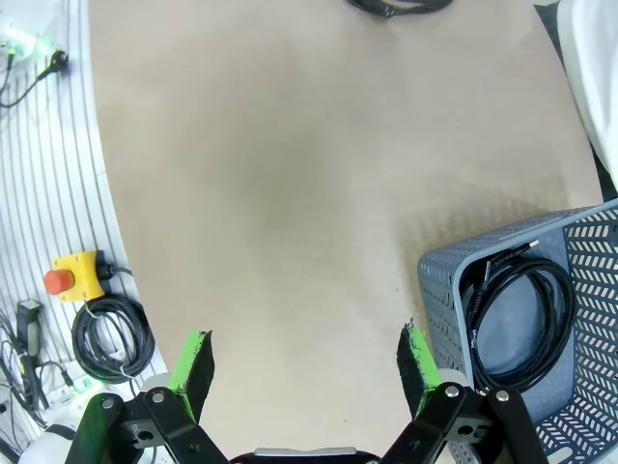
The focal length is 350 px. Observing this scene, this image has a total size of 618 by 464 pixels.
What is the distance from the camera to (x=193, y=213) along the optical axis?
1.172ft

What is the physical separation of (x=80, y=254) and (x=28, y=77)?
1.357 feet

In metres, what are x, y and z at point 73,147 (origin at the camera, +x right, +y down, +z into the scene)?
(-0.411, -0.161, 0.498)

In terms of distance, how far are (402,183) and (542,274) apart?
207mm

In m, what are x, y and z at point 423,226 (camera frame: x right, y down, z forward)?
(0.120, -0.013, 0.355)

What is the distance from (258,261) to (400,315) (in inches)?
6.36

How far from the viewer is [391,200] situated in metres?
0.354

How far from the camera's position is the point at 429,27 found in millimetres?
341

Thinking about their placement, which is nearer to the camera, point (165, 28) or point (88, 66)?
point (165, 28)

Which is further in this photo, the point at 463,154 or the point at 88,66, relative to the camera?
the point at 88,66

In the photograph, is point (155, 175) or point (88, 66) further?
point (88, 66)

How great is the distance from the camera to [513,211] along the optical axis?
1.158 feet

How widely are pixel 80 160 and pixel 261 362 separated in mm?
454

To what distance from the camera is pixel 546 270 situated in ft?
1.078

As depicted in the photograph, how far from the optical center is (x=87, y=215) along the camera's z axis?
0.505 m

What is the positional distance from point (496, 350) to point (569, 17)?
0.439 metres

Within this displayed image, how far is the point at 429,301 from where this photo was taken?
1.081 feet

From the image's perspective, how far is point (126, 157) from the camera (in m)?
0.354

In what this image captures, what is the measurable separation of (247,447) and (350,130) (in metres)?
0.387

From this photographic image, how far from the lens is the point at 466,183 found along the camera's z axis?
35.2 centimetres

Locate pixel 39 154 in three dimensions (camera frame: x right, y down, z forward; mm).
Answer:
(-504, -159, 499)
